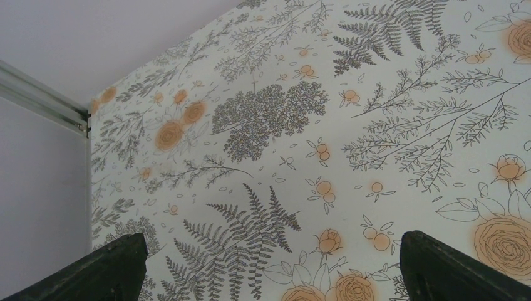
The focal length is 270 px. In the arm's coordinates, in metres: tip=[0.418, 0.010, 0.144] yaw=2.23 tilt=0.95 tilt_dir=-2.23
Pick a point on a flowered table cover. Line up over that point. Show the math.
Flowered table cover: pixel (315, 133)
Where the gripper would land: (331, 268)
Offset right in the image ≈ -0.002 m
Offset up in the image ≈ 0.118 m
Image right, in the arm's axes = (cos(yaw), sin(yaw)) = (cos(2.23), sin(2.23)) = (-0.612, 0.790)
Image up, in the arm's axes = (-sin(yaw), cos(yaw)) = (-0.790, -0.612)
Move = offset right × image right + offset up × image up = -0.002 × (-0.612, 0.790) + 0.118 × (-0.790, -0.612) = (-0.092, -0.074) m
Goal = tip + move = (0.418, 0.010) + (-0.092, -0.074) = (0.326, -0.064) m
Distance to move = √((-0.092)² + (-0.074)²) = 0.118 m
Lined up before the move (within 0.02 m)? 0.118 ≥ 0.02, so no
